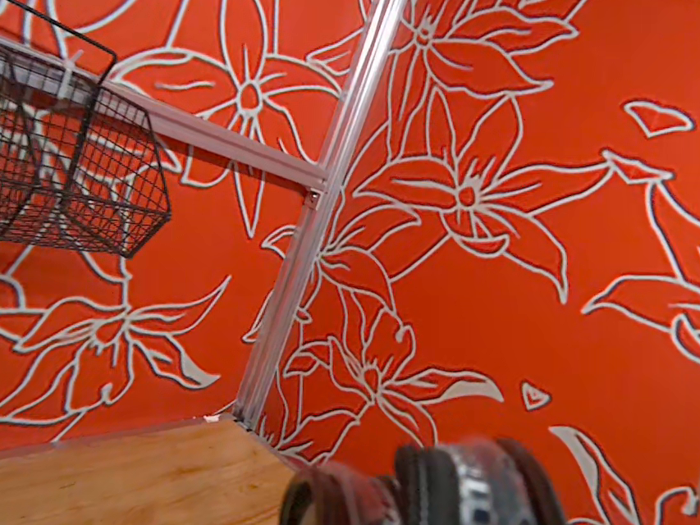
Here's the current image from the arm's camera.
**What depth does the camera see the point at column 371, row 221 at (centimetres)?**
The depth is 89.1 centimetres.

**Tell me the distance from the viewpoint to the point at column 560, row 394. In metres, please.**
0.686 metres.

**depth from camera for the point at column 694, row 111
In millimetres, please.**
Roughly 634 millimetres.

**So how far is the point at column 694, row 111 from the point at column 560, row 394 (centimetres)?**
Roughly 36.6 centimetres.

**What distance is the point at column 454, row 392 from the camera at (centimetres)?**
About 77.6 centimetres.

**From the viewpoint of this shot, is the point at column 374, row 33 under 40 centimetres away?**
No.

